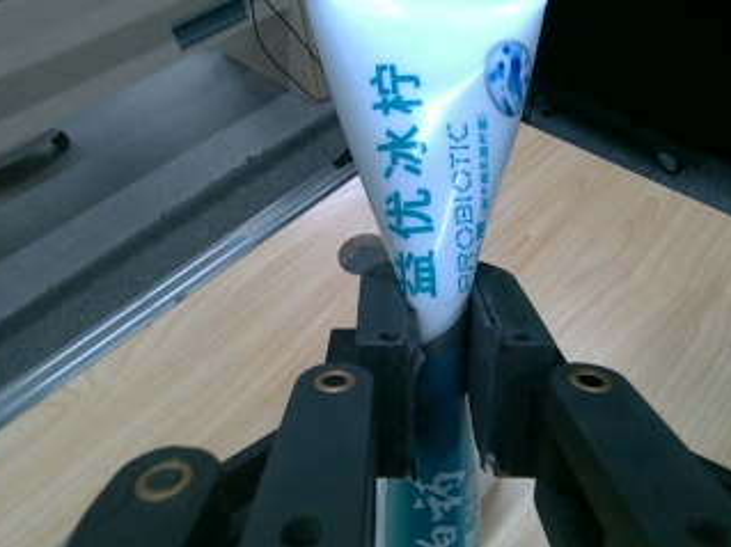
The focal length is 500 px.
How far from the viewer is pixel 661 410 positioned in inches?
13.20

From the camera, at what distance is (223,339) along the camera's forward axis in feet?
1.365

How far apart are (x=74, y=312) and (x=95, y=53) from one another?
626 mm

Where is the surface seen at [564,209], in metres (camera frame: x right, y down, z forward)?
(0.187, -0.060, 0.460)

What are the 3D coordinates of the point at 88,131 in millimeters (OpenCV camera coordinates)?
(-960, -493, 1751)

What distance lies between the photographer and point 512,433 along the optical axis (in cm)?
8.0

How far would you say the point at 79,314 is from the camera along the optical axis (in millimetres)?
1263

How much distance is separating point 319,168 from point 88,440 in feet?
4.019

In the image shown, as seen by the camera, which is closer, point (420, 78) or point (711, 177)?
point (420, 78)

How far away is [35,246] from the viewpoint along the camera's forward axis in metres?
1.420

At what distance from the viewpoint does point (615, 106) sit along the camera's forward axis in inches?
50.99

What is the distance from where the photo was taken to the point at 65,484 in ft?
1.170

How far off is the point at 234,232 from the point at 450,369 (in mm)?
1344

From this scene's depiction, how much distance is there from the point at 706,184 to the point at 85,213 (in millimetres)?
1765

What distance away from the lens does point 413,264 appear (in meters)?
0.087

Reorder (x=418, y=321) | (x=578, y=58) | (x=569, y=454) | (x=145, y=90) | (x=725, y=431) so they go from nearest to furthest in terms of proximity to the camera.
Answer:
(x=569, y=454) → (x=418, y=321) → (x=725, y=431) → (x=578, y=58) → (x=145, y=90)

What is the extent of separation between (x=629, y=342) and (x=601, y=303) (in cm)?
3.8

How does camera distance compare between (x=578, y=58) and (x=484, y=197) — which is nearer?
(x=484, y=197)

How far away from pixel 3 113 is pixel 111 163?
49.9 centimetres

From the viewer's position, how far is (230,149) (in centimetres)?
159.6

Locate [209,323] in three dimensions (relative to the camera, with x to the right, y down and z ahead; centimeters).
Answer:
(-13.2, 4.3, 42.8)

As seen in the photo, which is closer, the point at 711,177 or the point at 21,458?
the point at 21,458

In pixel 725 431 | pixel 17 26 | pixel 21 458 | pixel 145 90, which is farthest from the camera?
pixel 145 90
